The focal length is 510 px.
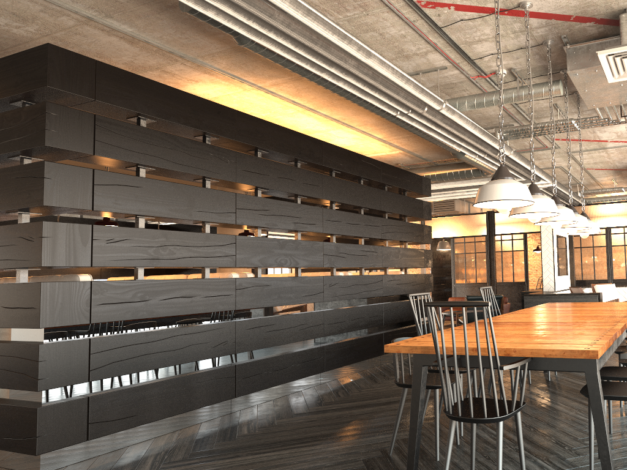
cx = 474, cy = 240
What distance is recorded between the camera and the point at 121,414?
11.8 feet

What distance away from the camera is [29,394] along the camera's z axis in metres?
3.26

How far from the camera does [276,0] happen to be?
281cm

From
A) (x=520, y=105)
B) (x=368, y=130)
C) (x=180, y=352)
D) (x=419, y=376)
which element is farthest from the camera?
(x=368, y=130)

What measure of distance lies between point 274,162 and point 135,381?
2.32 meters

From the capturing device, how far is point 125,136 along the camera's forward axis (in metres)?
3.72

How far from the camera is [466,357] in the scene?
2448 mm

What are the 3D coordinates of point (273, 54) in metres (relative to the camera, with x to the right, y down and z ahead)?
(-1.47, -1.35, 3.70)

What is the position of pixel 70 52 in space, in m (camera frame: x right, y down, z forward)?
(-2.72, -1.26, 3.41)

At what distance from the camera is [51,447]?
320 centimetres

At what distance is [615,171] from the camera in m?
9.98

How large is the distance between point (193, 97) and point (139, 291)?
65.4 inches

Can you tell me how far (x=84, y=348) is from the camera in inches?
134

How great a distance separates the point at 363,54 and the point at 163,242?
2.14m

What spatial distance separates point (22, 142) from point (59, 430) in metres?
1.89

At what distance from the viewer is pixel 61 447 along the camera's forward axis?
3.25m

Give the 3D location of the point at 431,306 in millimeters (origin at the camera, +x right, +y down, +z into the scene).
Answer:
(-211, 327, 2513)

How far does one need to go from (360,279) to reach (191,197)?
249 cm

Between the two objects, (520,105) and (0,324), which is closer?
(0,324)

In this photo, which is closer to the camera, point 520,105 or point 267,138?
point 267,138

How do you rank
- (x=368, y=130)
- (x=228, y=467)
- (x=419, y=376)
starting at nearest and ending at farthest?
(x=419, y=376) → (x=228, y=467) → (x=368, y=130)

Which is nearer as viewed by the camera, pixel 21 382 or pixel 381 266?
pixel 21 382

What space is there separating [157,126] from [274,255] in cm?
151
